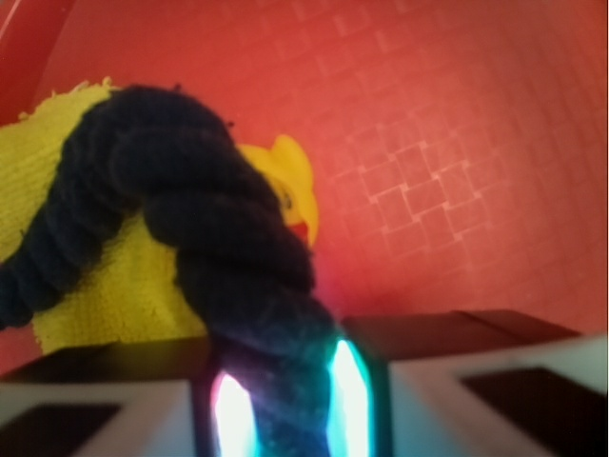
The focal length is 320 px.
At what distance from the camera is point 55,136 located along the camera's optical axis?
0.073m

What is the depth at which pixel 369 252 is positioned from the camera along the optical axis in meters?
0.079

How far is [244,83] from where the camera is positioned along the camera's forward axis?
0.256 ft

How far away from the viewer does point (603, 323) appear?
0.247 feet

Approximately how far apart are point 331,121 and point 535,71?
0.053 meters

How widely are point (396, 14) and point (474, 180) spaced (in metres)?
0.045

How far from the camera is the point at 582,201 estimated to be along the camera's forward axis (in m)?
0.074

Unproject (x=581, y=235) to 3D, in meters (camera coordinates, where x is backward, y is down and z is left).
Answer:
(-0.074, 0.001, -0.076)

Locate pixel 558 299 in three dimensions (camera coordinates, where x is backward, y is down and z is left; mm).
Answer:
(-76, 17, -70)

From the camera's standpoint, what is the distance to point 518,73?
0.238 ft

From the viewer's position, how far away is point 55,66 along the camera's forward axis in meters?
0.082

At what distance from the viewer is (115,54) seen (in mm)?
80

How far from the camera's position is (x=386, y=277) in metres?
0.079

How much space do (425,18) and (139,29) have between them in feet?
0.243

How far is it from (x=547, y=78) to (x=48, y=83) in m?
0.135

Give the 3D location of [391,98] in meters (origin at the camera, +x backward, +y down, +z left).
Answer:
(-0.075, -0.033, -0.025)

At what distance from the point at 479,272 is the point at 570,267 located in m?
0.025
